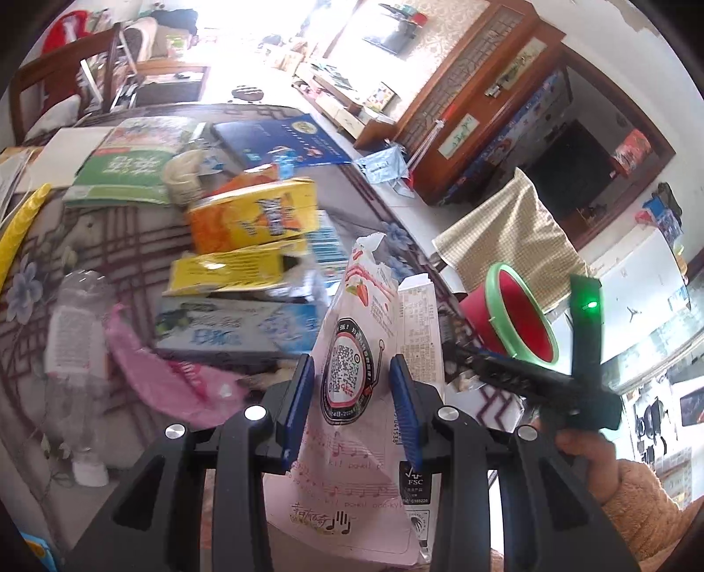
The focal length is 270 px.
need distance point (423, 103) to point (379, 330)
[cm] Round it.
Around 274 cm

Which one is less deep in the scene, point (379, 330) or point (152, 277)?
Point (379, 330)

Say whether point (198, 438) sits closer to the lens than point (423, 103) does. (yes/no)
Yes

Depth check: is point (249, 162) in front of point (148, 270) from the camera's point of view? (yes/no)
No

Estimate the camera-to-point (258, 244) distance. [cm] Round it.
Around 27 cm

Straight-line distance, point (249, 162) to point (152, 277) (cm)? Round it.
Around 25 cm

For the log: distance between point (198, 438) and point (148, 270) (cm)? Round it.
Around 24 cm

